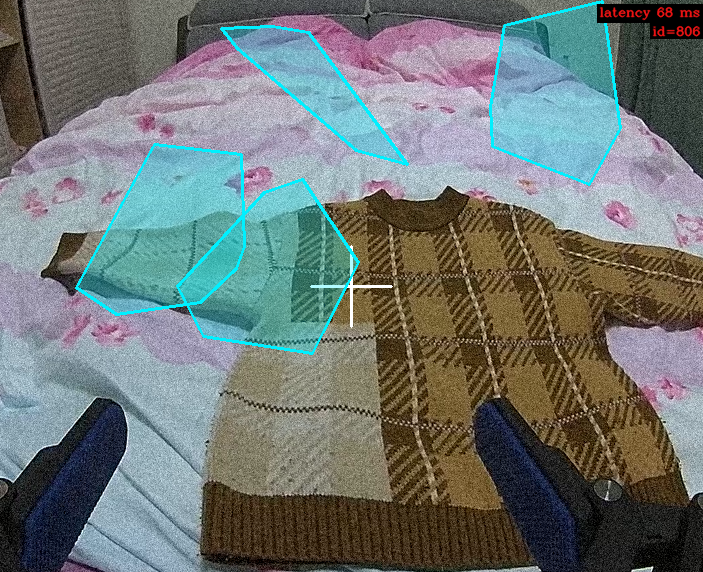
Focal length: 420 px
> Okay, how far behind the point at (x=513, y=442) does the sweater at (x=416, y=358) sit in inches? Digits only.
10.8
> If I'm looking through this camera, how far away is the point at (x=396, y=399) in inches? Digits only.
13.1
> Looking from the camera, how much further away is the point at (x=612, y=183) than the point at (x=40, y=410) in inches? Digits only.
12.7
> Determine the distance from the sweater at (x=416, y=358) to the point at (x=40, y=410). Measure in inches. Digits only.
13.7
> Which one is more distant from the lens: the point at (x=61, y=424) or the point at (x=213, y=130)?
point at (x=213, y=130)
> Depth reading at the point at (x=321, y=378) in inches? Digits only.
13.6
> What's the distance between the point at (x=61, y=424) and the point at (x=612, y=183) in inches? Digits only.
32.5
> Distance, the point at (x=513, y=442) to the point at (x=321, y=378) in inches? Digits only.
10.4
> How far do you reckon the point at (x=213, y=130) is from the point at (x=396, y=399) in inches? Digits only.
25.2
